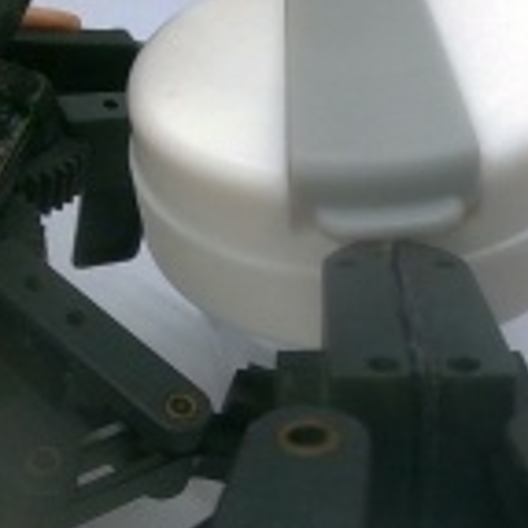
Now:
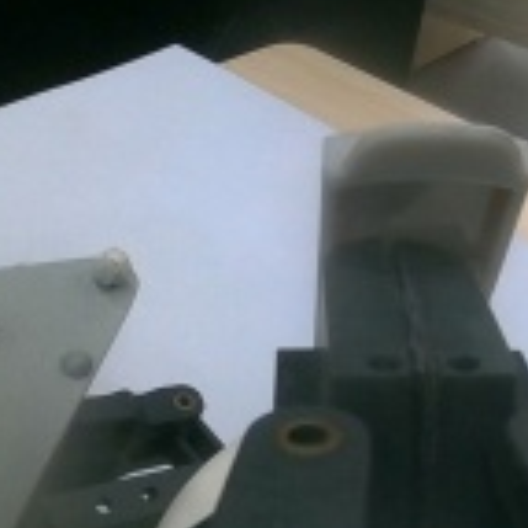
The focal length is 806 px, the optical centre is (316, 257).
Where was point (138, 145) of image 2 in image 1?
out of view
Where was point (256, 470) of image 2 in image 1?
on the gripper
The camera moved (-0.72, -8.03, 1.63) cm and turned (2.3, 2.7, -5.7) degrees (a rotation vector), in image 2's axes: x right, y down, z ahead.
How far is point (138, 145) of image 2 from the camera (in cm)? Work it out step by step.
Match in image 1: out of view, so can't triangulate
Estimated depth ≈ 43.2 cm
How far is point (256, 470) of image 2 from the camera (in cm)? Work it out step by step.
Match in image 1: it moves with the camera, so can't triangulate
Estimated depth ≈ 6.5 cm
